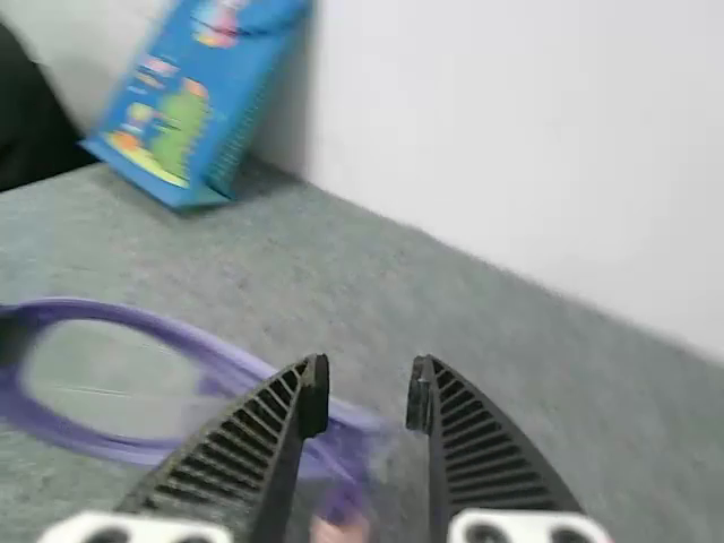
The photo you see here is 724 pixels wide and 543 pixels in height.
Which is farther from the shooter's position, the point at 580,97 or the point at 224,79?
the point at 224,79

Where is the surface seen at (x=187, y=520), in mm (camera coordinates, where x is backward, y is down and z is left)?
(-73, 35, 26)

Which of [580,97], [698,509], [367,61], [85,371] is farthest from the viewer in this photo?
[367,61]

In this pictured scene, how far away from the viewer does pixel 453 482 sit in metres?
0.09

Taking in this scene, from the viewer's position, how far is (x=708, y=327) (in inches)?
16.42

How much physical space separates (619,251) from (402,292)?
0.19 metres

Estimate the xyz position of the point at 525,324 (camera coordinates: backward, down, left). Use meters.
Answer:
(-0.440, 0.045, -0.131)

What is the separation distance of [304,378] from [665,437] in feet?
1.10

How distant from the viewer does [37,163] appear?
65.6 cm

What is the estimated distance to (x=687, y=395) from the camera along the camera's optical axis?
38.6 cm

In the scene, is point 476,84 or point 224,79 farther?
point 224,79

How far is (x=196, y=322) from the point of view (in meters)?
0.41

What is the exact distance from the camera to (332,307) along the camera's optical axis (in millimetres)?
440

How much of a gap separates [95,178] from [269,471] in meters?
0.61

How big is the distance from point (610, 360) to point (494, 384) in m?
0.10

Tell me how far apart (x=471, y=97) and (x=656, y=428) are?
30.6 centimetres

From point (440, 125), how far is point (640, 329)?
0.848 ft

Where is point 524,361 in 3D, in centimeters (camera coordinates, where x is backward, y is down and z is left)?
(-40.4, 7.1, -11.9)

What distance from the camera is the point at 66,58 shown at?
928 mm

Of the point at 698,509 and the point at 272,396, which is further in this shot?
the point at 698,509

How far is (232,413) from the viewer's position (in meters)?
0.10

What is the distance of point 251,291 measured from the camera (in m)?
0.45

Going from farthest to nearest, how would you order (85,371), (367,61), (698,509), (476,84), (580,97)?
(367,61)
(476,84)
(580,97)
(85,371)
(698,509)
